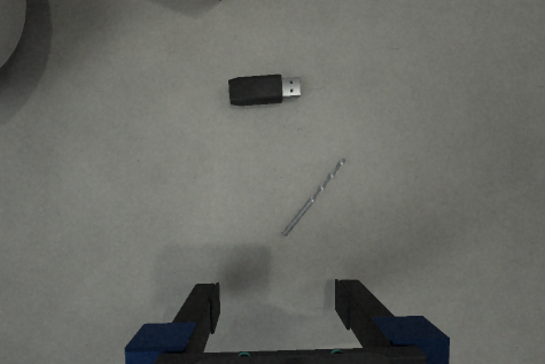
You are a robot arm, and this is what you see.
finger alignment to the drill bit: 25 mm to the right, 62 mm up
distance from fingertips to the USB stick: 134 mm
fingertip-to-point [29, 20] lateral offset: 171 mm to the left
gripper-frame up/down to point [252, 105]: 126 mm up
